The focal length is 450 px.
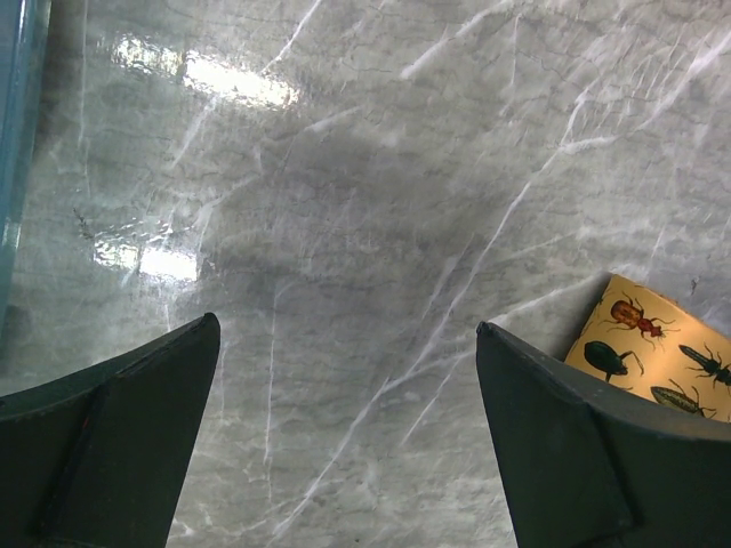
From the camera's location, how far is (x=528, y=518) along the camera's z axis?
10.2cm

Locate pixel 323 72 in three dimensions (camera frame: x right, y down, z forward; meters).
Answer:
(-0.016, -0.084, 0.183)

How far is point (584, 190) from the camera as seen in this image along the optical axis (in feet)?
0.720

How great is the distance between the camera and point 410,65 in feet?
0.617

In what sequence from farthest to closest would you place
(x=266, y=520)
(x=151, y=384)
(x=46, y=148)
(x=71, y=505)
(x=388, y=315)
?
(x=266, y=520) → (x=388, y=315) → (x=46, y=148) → (x=151, y=384) → (x=71, y=505)

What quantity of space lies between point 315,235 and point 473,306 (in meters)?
0.088

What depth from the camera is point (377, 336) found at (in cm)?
22.3

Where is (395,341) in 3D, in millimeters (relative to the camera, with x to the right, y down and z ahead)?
(16, 33, 225)

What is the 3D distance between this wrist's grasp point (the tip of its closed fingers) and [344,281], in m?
0.064

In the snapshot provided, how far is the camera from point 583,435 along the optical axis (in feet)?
0.252

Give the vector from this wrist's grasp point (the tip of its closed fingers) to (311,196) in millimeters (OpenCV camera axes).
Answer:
(-17, -53, 47)

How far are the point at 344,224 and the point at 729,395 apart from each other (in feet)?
0.597

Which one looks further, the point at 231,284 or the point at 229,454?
the point at 229,454

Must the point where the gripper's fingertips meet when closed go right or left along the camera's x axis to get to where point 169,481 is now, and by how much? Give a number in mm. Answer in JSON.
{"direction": "left", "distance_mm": 44}

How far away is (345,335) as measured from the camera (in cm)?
21.9

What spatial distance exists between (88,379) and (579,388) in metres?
0.100

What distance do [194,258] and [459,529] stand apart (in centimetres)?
22.3

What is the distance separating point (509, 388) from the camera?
0.115 metres

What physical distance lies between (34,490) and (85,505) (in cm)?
1.5

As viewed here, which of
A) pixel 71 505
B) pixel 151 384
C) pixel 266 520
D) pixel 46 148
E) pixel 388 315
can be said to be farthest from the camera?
pixel 266 520

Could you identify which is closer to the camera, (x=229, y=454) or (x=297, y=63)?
(x=297, y=63)

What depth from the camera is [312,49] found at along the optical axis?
0.589ft

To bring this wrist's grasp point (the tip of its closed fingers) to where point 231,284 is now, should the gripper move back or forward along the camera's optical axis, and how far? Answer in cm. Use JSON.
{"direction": "forward", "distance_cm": 5.3}

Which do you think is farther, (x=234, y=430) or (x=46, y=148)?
(x=234, y=430)

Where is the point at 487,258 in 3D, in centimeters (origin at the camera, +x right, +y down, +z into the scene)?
(6.1, -0.9, 22.1)

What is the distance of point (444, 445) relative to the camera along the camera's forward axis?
25.0 cm

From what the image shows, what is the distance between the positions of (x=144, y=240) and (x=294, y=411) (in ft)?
0.357
